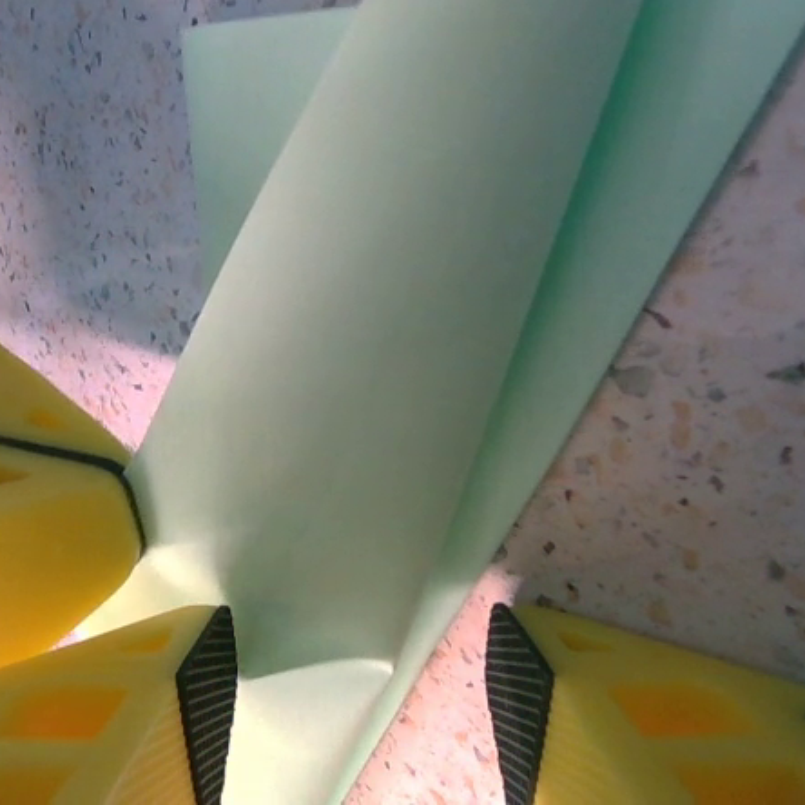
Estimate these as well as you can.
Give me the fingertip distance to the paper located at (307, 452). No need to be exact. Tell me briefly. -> About 3 cm straight-line.
